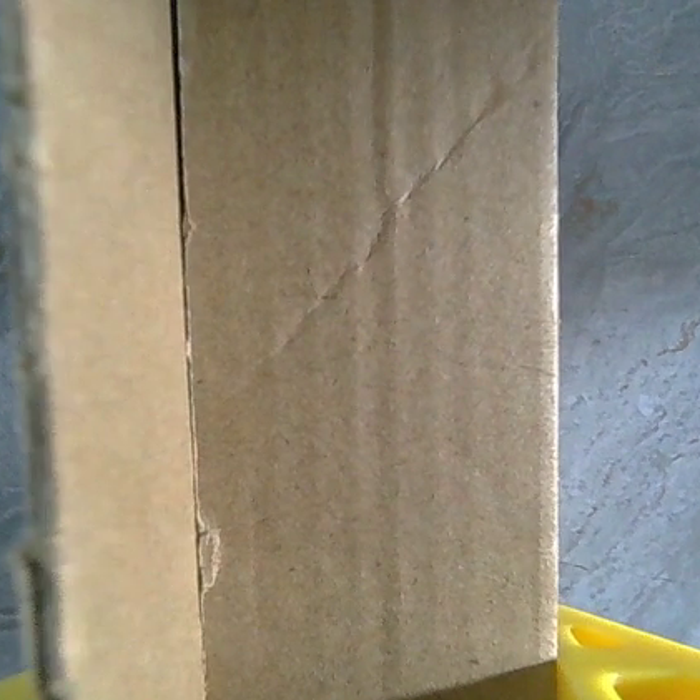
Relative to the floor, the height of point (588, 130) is 0mm.
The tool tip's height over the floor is 121mm.
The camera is 210mm above the floor.
